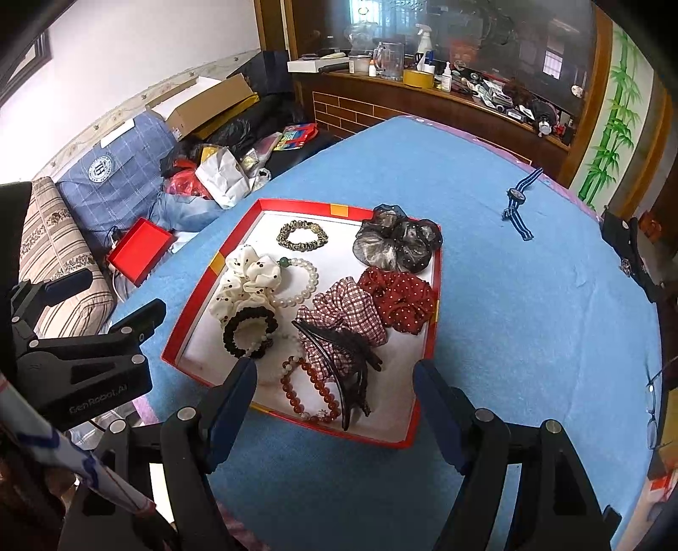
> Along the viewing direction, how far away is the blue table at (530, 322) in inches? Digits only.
10.2
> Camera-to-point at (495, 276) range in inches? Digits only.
11.9
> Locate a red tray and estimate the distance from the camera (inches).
(428, 335), 9.7 in
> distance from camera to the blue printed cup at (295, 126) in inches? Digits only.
not in the image
